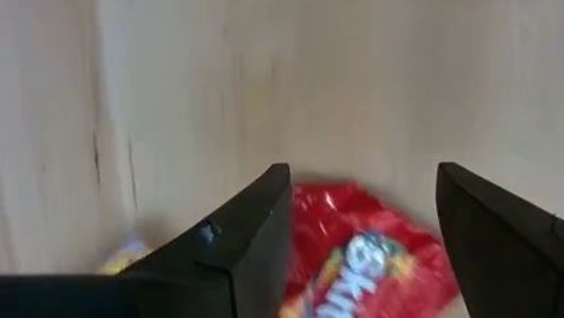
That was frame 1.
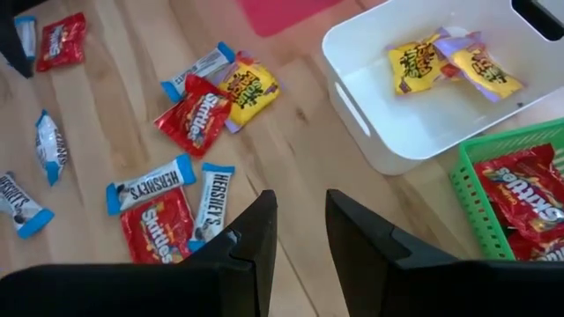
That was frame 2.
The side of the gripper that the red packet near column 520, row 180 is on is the right.
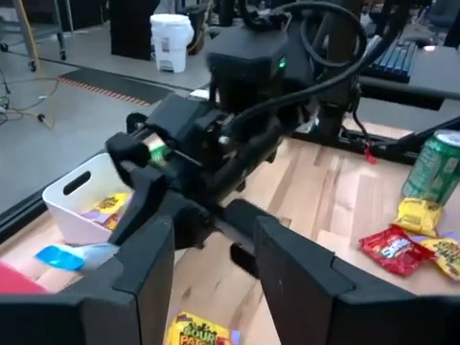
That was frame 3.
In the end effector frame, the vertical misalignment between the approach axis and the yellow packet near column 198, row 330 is 0.214 m down.
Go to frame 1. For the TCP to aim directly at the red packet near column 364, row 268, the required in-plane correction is 0.001 m to the left and 0.043 m down.
